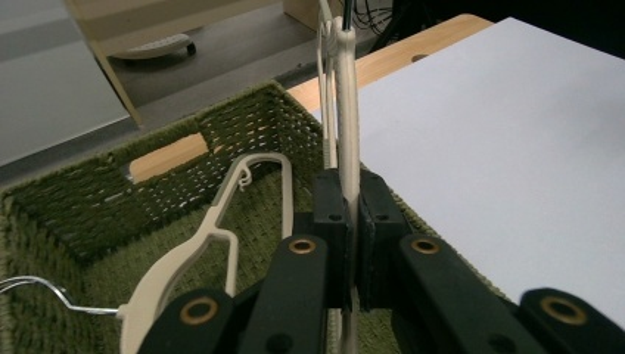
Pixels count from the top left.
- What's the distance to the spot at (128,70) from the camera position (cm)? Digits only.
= 169.2
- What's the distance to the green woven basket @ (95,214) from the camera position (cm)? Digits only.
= 30.6
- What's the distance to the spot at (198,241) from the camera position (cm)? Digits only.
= 26.4
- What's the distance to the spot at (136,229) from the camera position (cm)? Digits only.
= 34.5
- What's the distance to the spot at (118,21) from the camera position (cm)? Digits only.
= 114.7
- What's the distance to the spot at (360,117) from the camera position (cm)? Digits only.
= 48.3
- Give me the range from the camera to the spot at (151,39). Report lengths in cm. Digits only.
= 124.6
